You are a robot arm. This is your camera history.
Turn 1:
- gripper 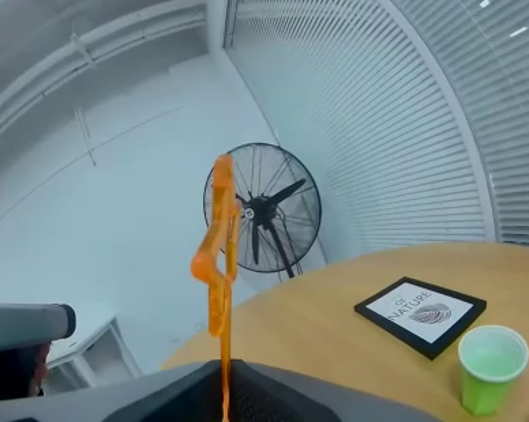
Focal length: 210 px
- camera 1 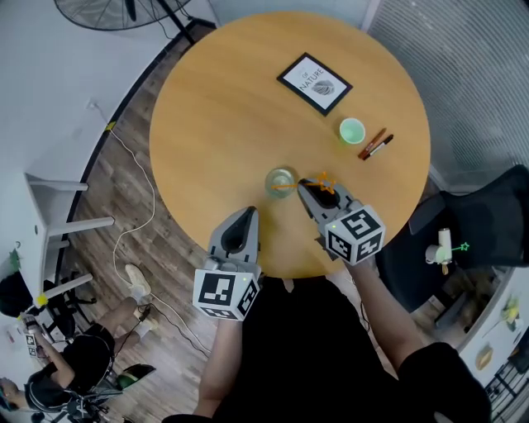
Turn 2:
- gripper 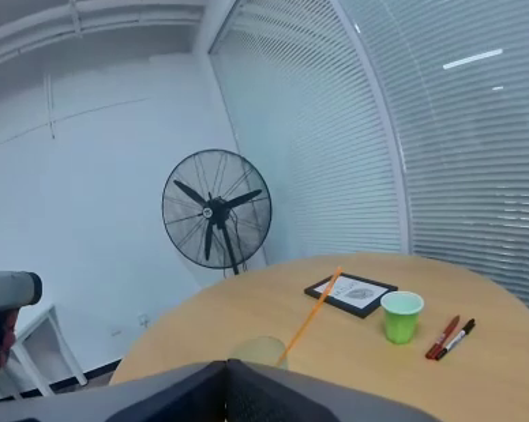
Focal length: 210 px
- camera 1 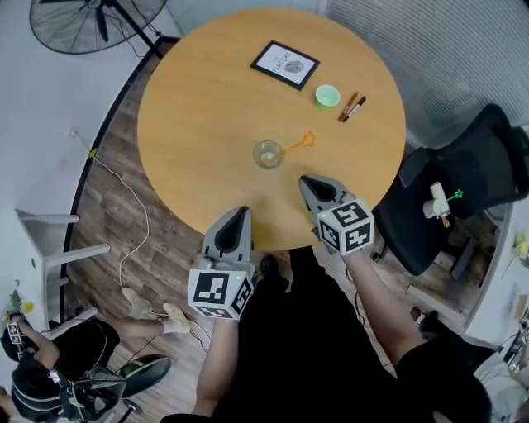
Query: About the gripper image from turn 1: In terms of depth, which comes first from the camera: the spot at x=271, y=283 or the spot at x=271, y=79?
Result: the spot at x=271, y=79
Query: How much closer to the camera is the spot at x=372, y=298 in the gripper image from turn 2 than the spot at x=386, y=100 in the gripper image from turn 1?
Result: 21.3 centimetres
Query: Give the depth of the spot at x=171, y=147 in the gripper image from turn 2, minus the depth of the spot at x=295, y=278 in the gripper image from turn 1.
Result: 82.3 centimetres
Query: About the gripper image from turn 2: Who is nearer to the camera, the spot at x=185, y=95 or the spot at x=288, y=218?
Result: the spot at x=288, y=218
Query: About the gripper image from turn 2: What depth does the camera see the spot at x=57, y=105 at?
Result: about 112.5 centimetres
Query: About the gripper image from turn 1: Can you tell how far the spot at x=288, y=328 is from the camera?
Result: about 42.5 centimetres
